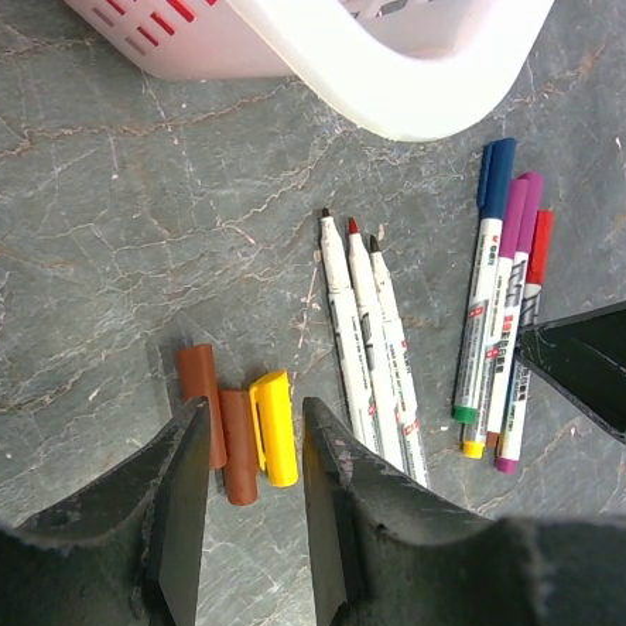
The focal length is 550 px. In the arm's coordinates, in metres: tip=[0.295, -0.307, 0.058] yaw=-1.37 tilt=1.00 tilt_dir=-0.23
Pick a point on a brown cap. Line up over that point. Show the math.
Brown cap: at (240, 472)
Going straight down, the gripper lands at: (181, 394)
Offset right in the picture ≈ 0.019 m
Offset up in the picture ≈ -0.027 m
Picture right, in the arm's axes = (cos(yaw), sin(yaw)) = (cos(-1.37), sin(-1.37)) = (0.199, -0.980)
Picture up, in the arm's axes = (-sin(yaw), cos(yaw)) = (0.980, 0.199)
Move = offset right * picture right + offset up * picture up = 0.019 * (0.199, -0.980) + (-0.027) * (0.980, 0.199) = (-0.023, -0.024) m
Goal = tip + move = (0.295, -0.307) + (-0.023, -0.024) = (0.272, -0.331) m
Distance to move = sqrt((-0.023)^2 + (-0.024)^2) = 0.033 m
Lined up already (within 0.02 m)? 0.033 >= 0.02, so no
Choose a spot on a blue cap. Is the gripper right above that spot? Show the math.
Blue cap: at (500, 151)
Going straight down, the gripper lands at: (181, 394)
Offset right in the picture ≈ 0.163 m
Offset up in the picture ≈ 0.108 m
Picture right, in the arm's axes = (cos(yaw), sin(yaw)) = (cos(-1.37), sin(-1.37)) = (0.199, -0.980)
Picture up, in the arm's axes = (-sin(yaw), cos(yaw)) = (0.980, 0.199)
Move = offset right * picture right + offset up * picture up = 0.163 * (0.199, -0.980) + 0.108 * (0.980, 0.199) = (0.138, -0.138) m
Goal = tip + move = (0.295, -0.307) + (0.138, -0.138) = (0.433, -0.445) m
Distance to move = sqrt(0.138^2 + (-0.138)^2) = 0.195 m
Lined up (within 0.02 m)? 0.195 >= 0.02, so no
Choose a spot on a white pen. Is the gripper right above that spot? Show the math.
White pen: at (344, 310)
Going straight down, the gripper lands at: (181, 394)
Offset right in the picture ≈ 0.065 m
Offset up in the picture ≈ 0.030 m
Picture right, in the arm's axes = (cos(yaw), sin(yaw)) = (cos(-1.37), sin(-1.37)) = (0.199, -0.980)
Picture up, in the arm's axes = (-sin(yaw), cos(yaw)) = (0.980, 0.199)
Move = offset right * picture right + offset up * picture up = 0.065 * (0.199, -0.980) + 0.030 * (0.980, 0.199) = (0.042, -0.058) m
Goal = tip + move = (0.295, -0.307) + (0.042, -0.058) = (0.337, -0.365) m
Distance to move = sqrt(0.042^2 + (-0.058)^2) = 0.072 m
Lined up (within 0.02 m)? 0.072 >= 0.02, so no
